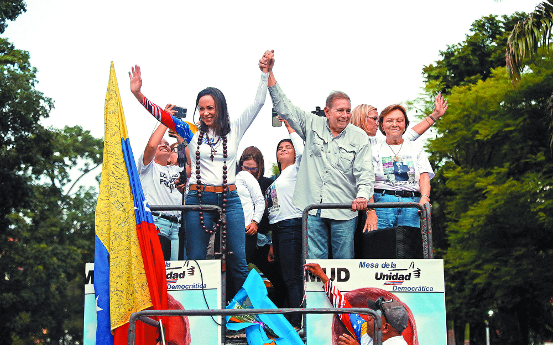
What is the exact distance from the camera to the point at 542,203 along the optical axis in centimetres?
1675

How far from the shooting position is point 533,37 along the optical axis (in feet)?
40.4

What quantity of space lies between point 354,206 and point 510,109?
648 inches

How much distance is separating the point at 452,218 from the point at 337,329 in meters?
17.1

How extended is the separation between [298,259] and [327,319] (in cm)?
176

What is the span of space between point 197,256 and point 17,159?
54.6 feet

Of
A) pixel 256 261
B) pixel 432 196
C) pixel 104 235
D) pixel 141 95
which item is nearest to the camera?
pixel 104 235

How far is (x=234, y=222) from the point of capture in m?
5.57

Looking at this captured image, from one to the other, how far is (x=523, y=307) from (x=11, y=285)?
19298 mm

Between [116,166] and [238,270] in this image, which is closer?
[116,166]

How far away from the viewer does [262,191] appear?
775cm

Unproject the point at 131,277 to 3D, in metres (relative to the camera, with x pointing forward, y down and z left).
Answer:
(3.97, 0.73, 1.00)

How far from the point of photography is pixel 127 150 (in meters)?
4.26

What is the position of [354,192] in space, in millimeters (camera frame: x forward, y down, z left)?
(5613, 194, -761)

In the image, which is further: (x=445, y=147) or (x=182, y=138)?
(x=445, y=147)

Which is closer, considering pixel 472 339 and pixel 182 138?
pixel 182 138

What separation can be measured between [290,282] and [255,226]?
47.1 inches

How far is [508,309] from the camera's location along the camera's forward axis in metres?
20.1

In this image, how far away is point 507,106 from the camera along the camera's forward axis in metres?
19.9

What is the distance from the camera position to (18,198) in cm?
1952

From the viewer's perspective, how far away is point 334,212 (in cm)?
537

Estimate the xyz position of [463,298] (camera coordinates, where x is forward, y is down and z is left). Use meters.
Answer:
(21.81, 4.79, -7.08)

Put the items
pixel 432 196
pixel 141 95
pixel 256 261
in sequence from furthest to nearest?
pixel 432 196, pixel 256 261, pixel 141 95
